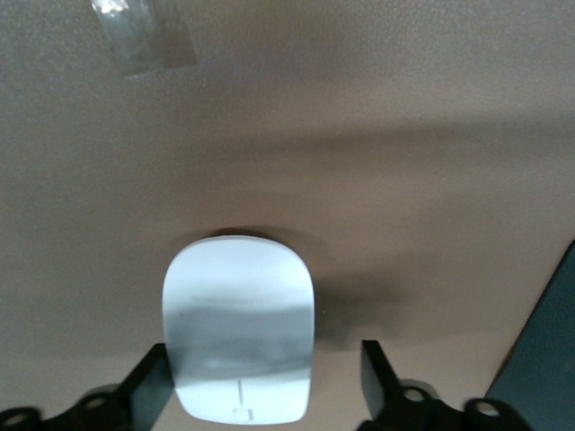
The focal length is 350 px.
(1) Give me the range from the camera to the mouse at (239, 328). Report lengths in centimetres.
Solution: ~13.5 cm
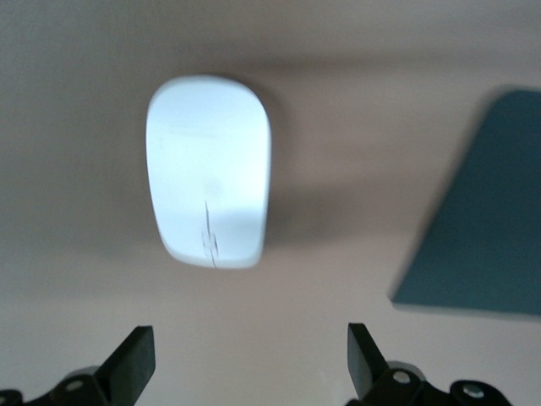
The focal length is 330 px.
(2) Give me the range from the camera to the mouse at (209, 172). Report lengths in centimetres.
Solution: ~17.0 cm
